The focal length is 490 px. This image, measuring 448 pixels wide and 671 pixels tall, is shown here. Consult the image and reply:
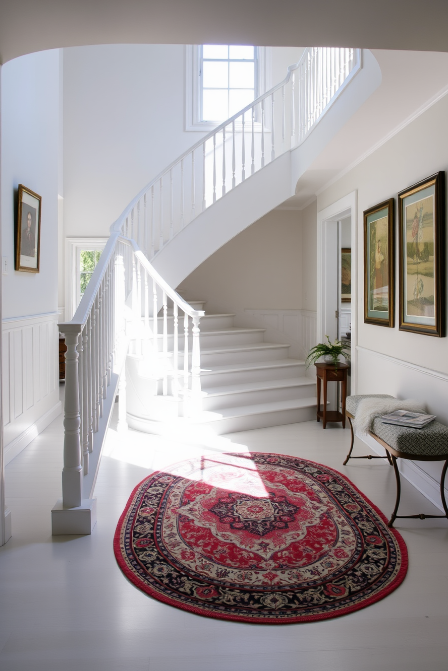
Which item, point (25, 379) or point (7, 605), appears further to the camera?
point (25, 379)

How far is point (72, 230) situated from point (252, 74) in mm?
3494

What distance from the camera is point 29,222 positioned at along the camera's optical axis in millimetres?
4435

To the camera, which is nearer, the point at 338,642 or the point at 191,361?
the point at 338,642

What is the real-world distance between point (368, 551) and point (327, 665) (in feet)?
2.79

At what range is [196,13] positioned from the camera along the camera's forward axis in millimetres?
2021

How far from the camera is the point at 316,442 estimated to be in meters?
4.44

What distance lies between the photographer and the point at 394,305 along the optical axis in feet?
12.2

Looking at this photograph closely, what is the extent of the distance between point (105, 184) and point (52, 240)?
1993mm

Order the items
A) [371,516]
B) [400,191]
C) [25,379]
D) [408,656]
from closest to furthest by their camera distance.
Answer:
[408,656], [371,516], [400,191], [25,379]

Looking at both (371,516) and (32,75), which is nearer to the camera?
(371,516)

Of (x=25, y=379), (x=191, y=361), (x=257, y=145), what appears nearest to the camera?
(x=25, y=379)

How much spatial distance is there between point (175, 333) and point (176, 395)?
0.59 meters

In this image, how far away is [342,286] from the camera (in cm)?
729

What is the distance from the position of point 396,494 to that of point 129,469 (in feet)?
6.30

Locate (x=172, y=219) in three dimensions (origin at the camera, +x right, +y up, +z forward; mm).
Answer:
(-687, 1539, 6501)

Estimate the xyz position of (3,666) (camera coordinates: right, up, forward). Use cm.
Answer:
(-77, -116, 177)

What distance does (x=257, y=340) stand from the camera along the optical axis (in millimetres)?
6414

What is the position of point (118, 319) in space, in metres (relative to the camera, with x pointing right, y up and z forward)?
(-0.93, 0.14, 4.36)

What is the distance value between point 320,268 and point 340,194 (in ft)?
3.22

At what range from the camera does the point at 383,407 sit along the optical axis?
324 cm

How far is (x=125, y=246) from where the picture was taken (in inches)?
192

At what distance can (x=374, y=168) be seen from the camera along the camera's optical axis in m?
4.05
